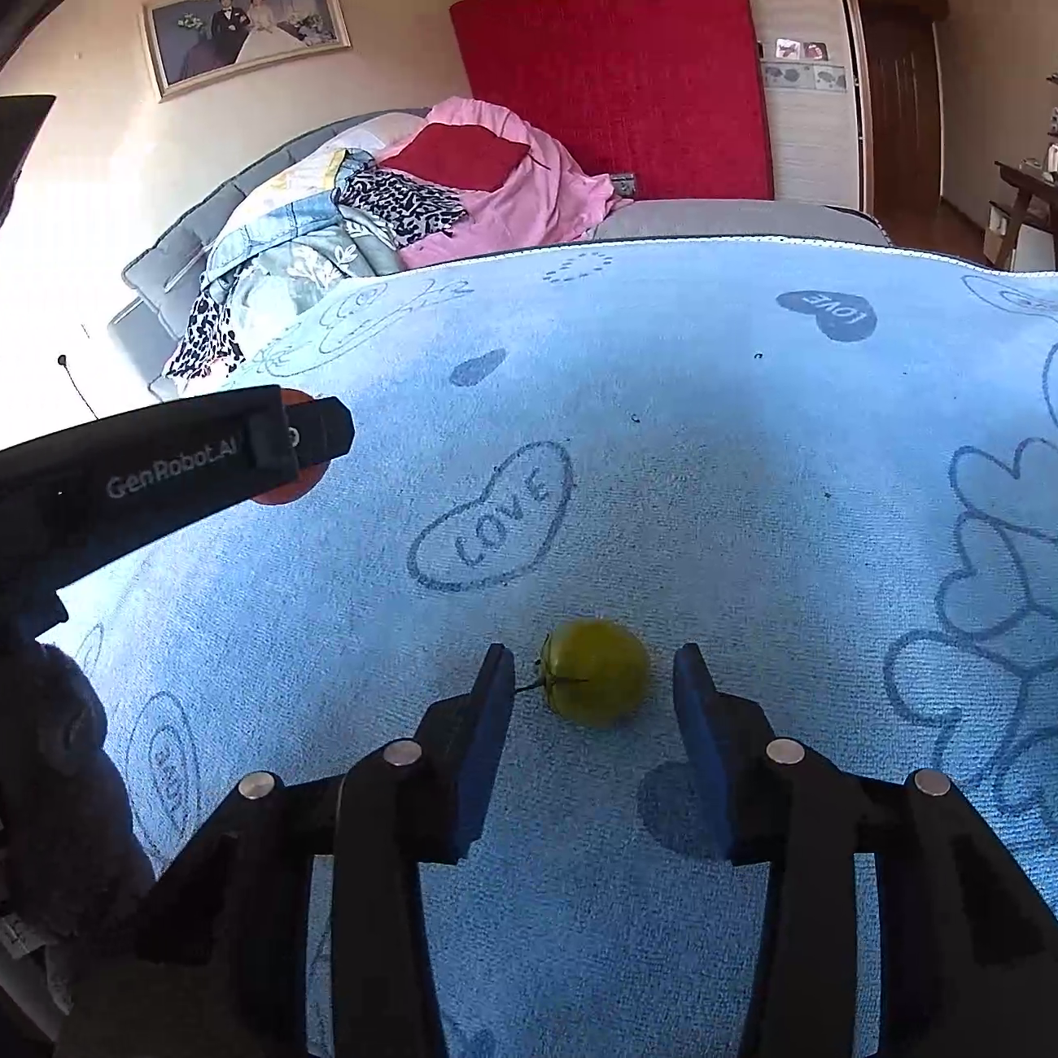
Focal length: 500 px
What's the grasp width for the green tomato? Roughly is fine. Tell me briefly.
3 cm wide.
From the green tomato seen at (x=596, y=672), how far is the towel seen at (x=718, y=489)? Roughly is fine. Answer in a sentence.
It's about 9 cm.
